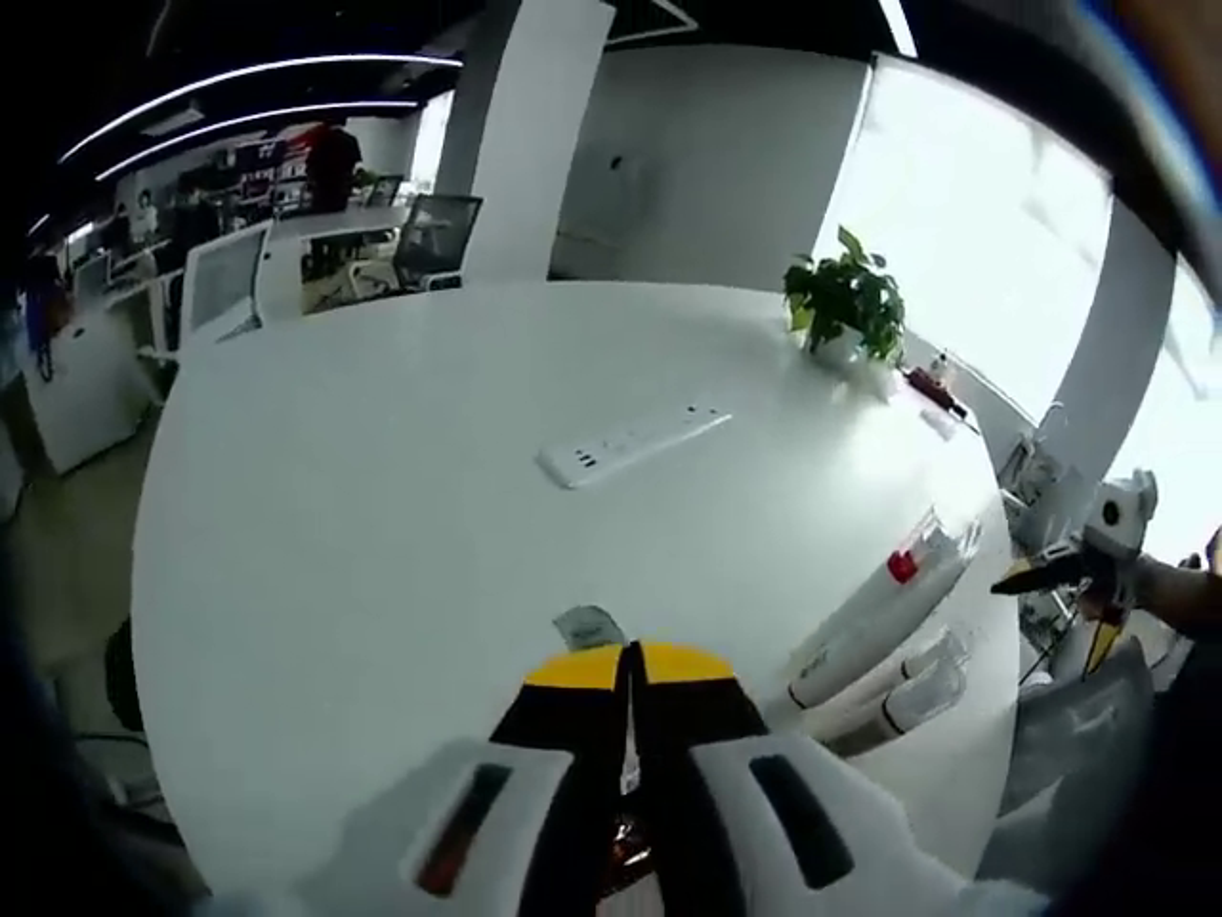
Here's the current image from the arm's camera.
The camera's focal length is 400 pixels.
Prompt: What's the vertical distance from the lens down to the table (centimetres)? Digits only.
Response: 25.0

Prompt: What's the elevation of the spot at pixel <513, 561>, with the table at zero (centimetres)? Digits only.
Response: 0.0

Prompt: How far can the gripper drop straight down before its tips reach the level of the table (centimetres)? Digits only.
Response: 13.7

